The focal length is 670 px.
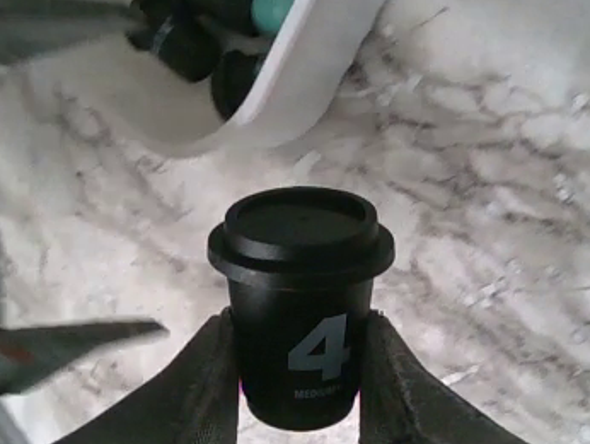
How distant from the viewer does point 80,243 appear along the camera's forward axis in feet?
1.314

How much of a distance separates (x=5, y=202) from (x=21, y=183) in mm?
21

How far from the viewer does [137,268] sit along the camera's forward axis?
1.222 ft

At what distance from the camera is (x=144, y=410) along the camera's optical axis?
0.293 feet

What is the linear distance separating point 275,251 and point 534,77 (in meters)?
0.172

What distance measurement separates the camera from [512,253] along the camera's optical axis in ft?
0.830

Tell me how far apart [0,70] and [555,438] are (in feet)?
1.316

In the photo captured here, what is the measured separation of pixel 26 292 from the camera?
433 millimetres

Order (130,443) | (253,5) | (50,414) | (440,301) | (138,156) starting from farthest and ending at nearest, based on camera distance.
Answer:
(50,414) → (138,156) → (253,5) → (440,301) → (130,443)

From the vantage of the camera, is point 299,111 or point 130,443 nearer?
point 130,443

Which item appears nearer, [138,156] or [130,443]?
[130,443]

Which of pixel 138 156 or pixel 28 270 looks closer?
pixel 138 156

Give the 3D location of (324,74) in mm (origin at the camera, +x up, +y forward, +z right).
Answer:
(59, 274, 12)

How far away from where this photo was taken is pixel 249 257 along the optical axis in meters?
0.121

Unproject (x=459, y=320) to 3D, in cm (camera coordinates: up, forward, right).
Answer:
(-3.9, 26.5, 6.6)

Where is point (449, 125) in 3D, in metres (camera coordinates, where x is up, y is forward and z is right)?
(0.038, 0.269, 0.062)

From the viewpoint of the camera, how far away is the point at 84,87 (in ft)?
0.977

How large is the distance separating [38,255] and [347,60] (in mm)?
248

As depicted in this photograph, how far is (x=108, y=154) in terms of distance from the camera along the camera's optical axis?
38.8 cm

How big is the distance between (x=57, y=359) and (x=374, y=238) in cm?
10.7

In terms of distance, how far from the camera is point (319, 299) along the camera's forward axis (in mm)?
121

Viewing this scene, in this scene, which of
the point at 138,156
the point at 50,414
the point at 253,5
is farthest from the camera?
the point at 50,414

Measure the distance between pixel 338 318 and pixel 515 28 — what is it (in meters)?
0.176
